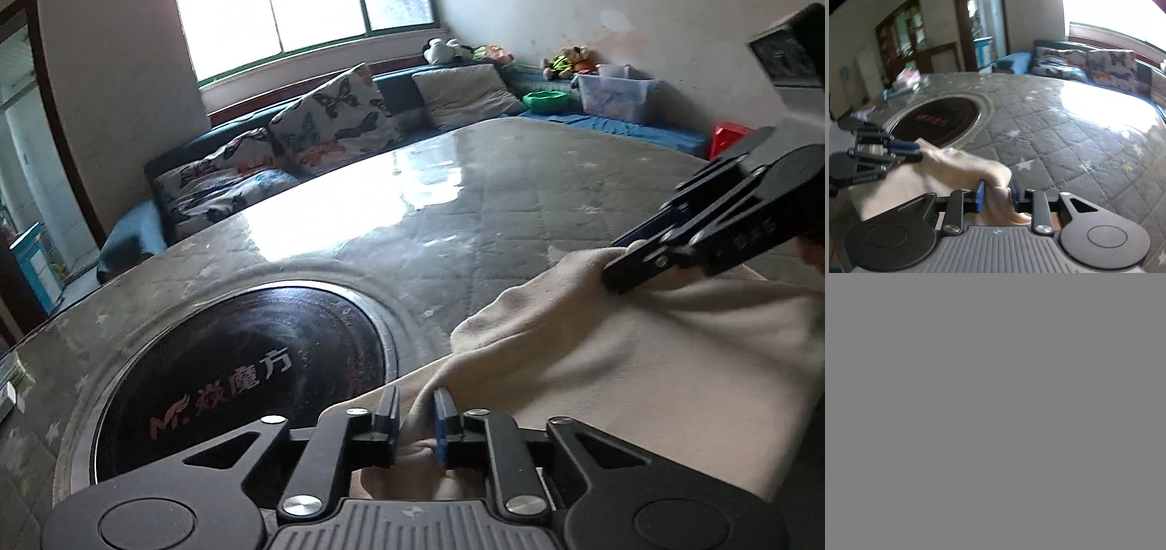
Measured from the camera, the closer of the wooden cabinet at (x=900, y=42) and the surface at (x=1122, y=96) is the surface at (x=1122, y=96).
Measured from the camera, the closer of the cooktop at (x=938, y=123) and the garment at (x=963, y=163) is the garment.
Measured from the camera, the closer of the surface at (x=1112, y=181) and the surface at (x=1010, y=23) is the surface at (x=1112, y=181).
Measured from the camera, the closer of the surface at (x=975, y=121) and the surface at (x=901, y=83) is the surface at (x=975, y=121).
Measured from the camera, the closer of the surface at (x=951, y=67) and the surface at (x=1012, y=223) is the surface at (x=1012, y=223).
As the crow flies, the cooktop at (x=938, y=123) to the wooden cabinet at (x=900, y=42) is 461.5 centimeters.
